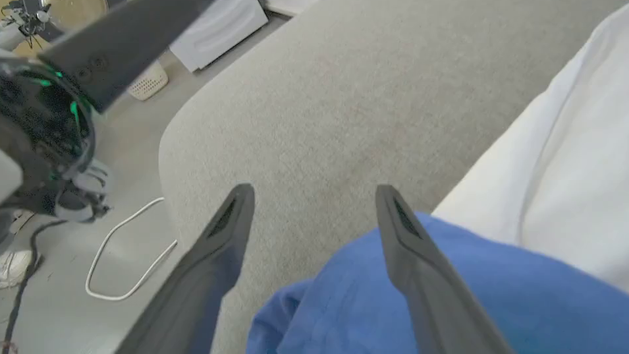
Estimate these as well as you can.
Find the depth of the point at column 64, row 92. 4.5 inches.
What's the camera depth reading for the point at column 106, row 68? 4.7 inches.
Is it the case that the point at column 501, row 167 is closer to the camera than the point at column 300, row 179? Yes.
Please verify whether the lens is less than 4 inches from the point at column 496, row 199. No.
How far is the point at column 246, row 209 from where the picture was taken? 3.9 inches.
